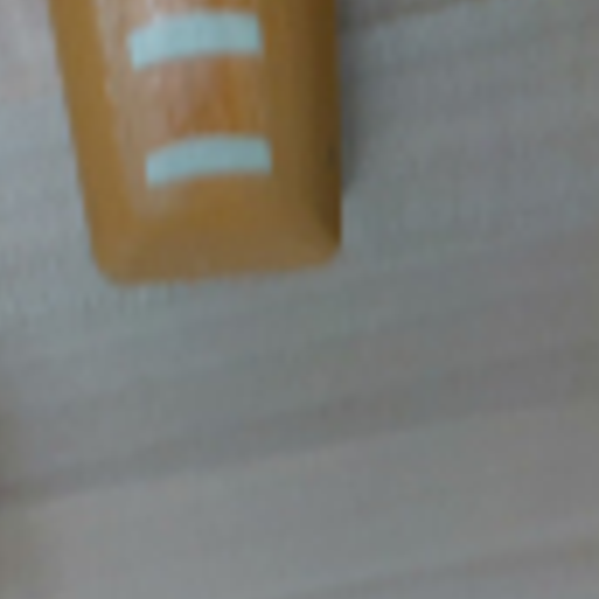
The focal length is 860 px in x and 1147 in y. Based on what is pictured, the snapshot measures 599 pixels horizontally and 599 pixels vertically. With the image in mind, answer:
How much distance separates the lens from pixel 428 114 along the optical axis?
6.54 inches

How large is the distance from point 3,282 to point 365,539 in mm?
95

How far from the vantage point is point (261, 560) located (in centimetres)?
21.2

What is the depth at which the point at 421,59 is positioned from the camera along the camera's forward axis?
16.2cm

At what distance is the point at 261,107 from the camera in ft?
0.451

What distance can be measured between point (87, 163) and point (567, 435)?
0.117 metres

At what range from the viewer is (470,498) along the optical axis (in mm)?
205

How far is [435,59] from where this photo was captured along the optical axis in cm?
16.2

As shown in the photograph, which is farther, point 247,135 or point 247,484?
point 247,484

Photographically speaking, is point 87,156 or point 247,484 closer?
point 87,156

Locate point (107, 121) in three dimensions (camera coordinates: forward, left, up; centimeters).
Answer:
(14.0, 3.1, 2.1)

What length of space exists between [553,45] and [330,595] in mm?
114

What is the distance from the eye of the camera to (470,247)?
0.583 ft

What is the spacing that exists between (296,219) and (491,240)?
0.163ft

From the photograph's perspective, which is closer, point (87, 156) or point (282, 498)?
point (87, 156)

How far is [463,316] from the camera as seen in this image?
184 millimetres

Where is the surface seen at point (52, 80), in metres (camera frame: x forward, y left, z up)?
(0.162, 0.046, 0.031)

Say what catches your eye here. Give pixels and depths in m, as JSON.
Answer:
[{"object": "bread", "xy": [198, 80], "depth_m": 0.134}]
